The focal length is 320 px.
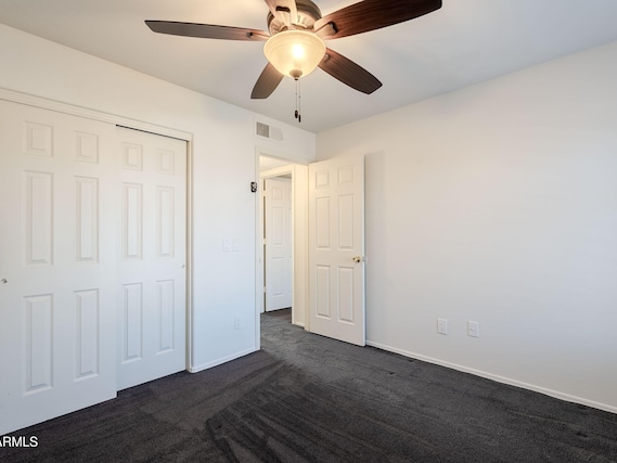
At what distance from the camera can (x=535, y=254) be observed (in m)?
2.47

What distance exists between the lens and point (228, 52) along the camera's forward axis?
87.9 inches

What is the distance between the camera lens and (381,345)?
11.1 ft

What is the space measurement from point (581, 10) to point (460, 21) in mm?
669

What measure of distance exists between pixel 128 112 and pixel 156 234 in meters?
0.99

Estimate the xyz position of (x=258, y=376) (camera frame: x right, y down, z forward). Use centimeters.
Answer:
(-43, 124, 271)

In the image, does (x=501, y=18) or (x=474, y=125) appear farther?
(x=474, y=125)

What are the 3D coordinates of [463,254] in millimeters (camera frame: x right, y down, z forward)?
(1381, 203, 2835)

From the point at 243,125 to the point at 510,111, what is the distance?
239cm

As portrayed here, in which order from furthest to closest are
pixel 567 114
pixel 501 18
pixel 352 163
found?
pixel 352 163, pixel 567 114, pixel 501 18

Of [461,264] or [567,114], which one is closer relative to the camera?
[567,114]

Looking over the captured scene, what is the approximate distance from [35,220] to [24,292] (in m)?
0.46

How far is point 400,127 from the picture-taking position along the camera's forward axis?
10.7 feet

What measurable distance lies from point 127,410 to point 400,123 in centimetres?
338

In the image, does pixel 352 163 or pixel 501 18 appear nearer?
pixel 501 18

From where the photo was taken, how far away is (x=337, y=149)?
12.6 ft

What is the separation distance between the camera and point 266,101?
3049mm

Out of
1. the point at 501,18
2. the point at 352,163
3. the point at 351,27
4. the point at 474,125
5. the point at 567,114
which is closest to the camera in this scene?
the point at 351,27

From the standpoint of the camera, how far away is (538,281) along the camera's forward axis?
2457mm

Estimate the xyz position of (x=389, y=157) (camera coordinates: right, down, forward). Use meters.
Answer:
(0.86, -0.78, 3.35)

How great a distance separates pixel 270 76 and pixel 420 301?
241 cm

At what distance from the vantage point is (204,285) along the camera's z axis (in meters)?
2.90

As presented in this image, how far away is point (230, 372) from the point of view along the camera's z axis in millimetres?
2803
